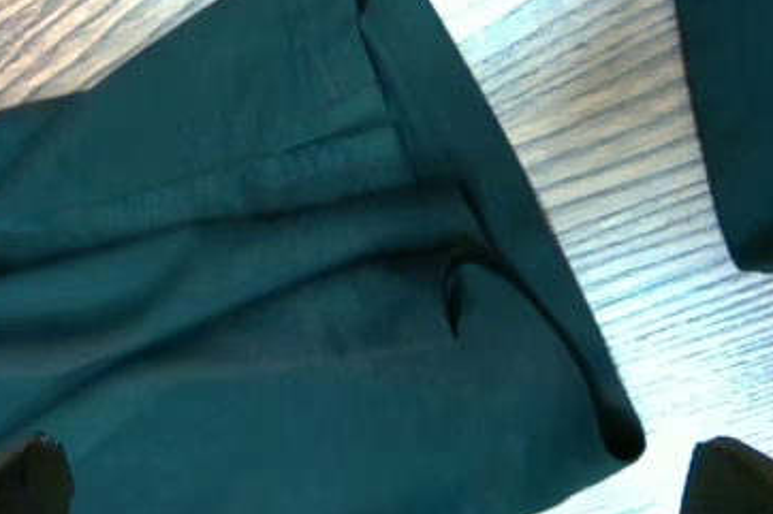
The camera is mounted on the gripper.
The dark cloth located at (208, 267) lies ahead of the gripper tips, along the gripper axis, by 17 centimetres.
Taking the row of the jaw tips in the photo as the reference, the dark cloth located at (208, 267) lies above it.
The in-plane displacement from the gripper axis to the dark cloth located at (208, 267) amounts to 7 centimetres to the left and 6 centimetres down.
